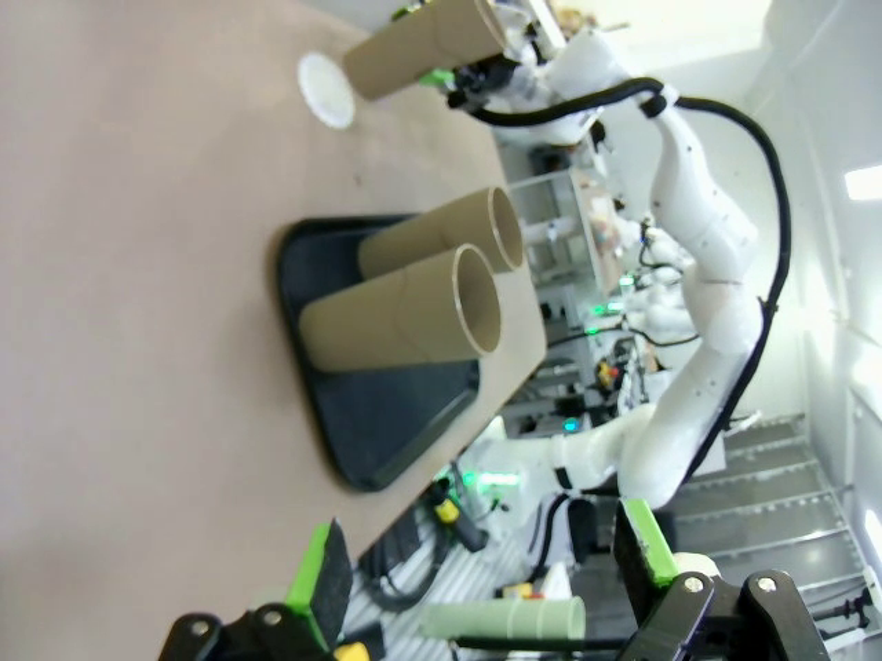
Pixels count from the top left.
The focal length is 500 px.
> what length is the cup seen at 433,310
About 17 centimetres.
> How wide does the hand have to open to take the cup seen at 433,310?
About 7 centimetres.
> I'd like to know which is nearer the camera: the cup seen at 433,310 or the black tray seen at 381,416.
The cup.
